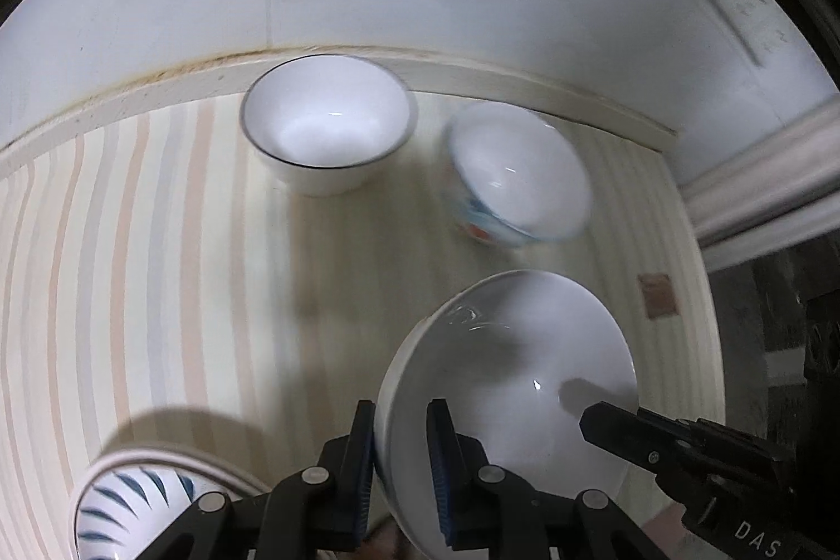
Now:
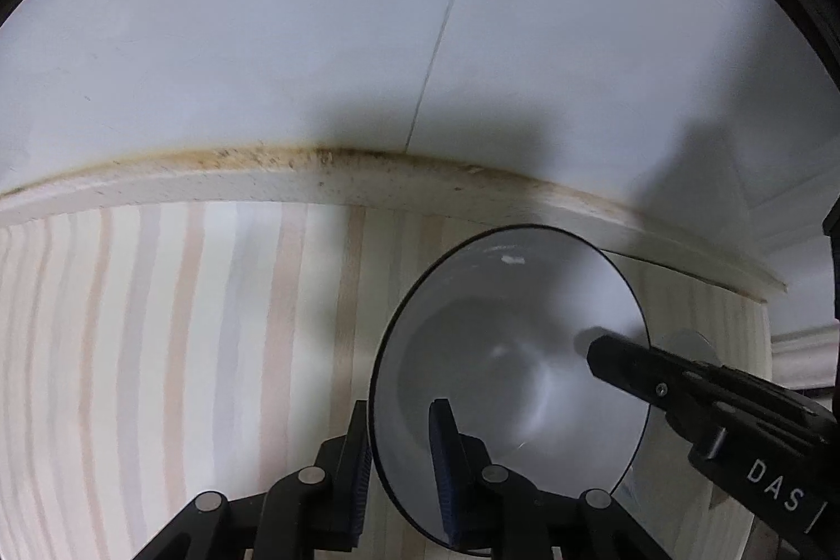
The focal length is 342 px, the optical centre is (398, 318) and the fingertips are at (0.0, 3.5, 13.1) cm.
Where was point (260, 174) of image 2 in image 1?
[185, 78]
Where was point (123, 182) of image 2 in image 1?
[96, 106]
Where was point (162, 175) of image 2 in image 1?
[123, 94]
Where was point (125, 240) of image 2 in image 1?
[91, 160]
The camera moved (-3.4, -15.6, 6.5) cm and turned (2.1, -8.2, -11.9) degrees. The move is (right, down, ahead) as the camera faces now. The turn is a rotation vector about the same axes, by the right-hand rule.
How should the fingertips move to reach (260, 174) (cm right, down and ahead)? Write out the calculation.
Match in image 1: (185, 78)
Lens distortion: too large to triangulate
Depth by eye ≈ 16.9 cm
Right of the camera ≈ -7.7 cm
Down from the camera ≈ -8.1 cm
Offset = (right, down, depth) - fingertips = (-7.7, -8.1, 16.9) - (0.0, 3.5, 13.1) = (-7.7, -11.6, 3.8) cm
Between the fingers? no
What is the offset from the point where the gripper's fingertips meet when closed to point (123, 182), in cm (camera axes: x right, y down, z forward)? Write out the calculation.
Match in image 1: (96, 106)
Lens distortion: too large to triangulate
Depth by eye ≈ 16.0 cm
Right of the camera ≈ -18.4 cm
Down from the camera ≈ -9.1 cm
Offset = (right, down, depth) - fingertips = (-18.4, -9.1, 16.0) - (0.0, 3.5, 13.1) = (-18.4, -12.6, 2.9) cm
Between the fingers? no
